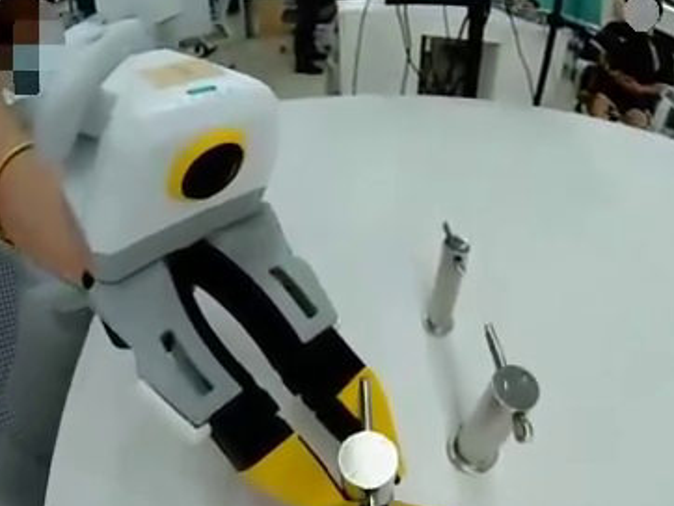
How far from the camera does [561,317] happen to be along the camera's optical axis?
0.754 feet

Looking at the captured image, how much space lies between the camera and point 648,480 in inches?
5.46

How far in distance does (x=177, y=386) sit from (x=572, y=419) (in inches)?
7.77

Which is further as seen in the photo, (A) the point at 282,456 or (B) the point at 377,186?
(B) the point at 377,186

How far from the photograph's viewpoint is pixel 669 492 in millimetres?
130

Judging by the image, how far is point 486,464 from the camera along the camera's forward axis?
5.89 inches

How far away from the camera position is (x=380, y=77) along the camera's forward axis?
1911 millimetres

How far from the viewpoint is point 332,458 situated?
0.555ft

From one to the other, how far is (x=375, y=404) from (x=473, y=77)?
2.821 feet

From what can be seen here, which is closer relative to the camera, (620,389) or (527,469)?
(527,469)

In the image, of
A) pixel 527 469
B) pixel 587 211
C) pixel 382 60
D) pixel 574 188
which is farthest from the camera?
pixel 382 60

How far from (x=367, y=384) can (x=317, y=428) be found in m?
0.056

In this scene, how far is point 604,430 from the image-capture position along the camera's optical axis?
0.167 meters

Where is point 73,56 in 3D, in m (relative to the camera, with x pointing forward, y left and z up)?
(0.085, 0.074, 0.061)

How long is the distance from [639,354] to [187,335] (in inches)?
10.59

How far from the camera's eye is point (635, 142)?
49.4 centimetres

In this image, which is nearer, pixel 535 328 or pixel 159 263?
pixel 159 263

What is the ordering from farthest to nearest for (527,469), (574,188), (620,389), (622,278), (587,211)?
(574,188), (587,211), (622,278), (620,389), (527,469)

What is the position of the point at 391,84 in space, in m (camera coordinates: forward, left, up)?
(1.921, -0.271, 0.890)

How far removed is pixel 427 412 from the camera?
186mm

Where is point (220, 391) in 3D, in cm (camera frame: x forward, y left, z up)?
(12.2, 3.9, -4.5)

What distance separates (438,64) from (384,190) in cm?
205.0

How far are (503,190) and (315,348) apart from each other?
10.77 inches
